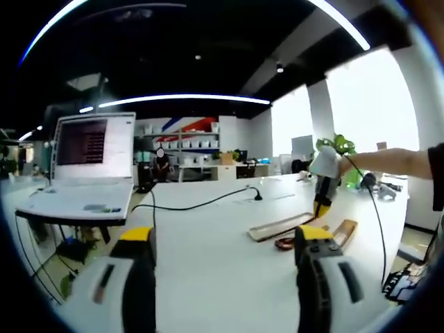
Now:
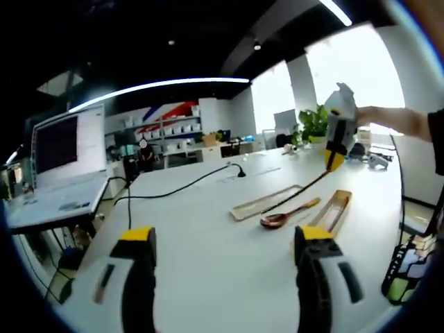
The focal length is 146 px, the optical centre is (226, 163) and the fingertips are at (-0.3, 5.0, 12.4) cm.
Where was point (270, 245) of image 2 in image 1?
[280, 265]
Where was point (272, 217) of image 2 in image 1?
[285, 240]
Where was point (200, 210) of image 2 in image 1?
[219, 228]
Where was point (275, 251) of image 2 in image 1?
[284, 270]
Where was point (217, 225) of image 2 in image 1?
[232, 243]
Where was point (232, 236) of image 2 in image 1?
[245, 255]
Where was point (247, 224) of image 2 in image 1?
[261, 245]
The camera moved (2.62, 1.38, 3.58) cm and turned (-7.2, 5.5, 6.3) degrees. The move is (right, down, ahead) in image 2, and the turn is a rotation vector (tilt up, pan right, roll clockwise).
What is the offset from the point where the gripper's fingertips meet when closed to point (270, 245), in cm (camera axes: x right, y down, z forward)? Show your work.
In image 1: (280, 265)
Lens distortion: too large to triangulate
Depth ≈ 20.3 cm
Right of the camera ≈ 7.2 cm
Down from the camera ≈ 13.4 cm
From the fingertips = (right, down, depth) - fingertips = (7.2, 13.4, 20.3) - (-0.3, 5.0, 12.4) = (7.5, 8.4, 7.9) cm
If I closed now, would that point be between the fingertips? no
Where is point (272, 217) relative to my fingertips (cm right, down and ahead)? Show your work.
In image 1: (285, 240)
Lens distortion: too large to triangulate
Depth ≈ 26.6 cm
Right of the camera ≈ 9.2 cm
Down from the camera ≈ 10.7 cm
From the fingertips = (right, down, depth) - fingertips = (9.2, 10.7, 26.6) - (-0.3, 5.0, 12.4) = (9.5, 5.7, 14.2) cm
If I closed now, would that point be between the fingertips? no
